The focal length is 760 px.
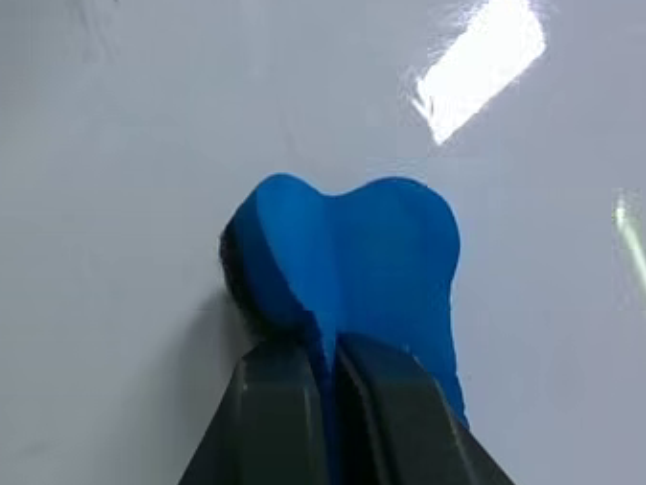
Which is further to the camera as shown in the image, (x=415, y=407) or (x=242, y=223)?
(x=242, y=223)

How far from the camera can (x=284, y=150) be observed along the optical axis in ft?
0.43

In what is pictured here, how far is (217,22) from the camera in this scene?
0.462 ft

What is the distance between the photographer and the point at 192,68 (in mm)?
136

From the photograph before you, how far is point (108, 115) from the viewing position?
0.13 metres

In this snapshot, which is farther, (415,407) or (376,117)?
(376,117)

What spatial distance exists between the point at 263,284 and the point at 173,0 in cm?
6.8

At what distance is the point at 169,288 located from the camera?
11.7 cm

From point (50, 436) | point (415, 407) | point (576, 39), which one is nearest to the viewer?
point (415, 407)

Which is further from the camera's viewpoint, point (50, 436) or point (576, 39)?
point (576, 39)

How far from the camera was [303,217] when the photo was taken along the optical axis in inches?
4.37

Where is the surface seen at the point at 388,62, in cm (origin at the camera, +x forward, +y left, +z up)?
(13.7, -1.1, 3.2)

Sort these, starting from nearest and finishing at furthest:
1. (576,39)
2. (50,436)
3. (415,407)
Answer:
(415,407) < (50,436) < (576,39)

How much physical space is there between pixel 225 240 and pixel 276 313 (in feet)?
0.04

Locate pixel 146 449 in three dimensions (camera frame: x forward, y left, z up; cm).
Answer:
(10.6, 2.6, -3.0)

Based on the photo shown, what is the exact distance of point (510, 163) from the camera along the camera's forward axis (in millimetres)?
130

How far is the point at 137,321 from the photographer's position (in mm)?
115

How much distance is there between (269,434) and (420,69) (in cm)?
8.5

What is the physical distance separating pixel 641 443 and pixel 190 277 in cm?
7.0

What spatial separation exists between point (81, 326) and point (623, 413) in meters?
0.08

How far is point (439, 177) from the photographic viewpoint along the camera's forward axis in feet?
0.42

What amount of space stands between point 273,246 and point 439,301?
0.02m

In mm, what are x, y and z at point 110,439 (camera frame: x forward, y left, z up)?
(107, 31, -29)
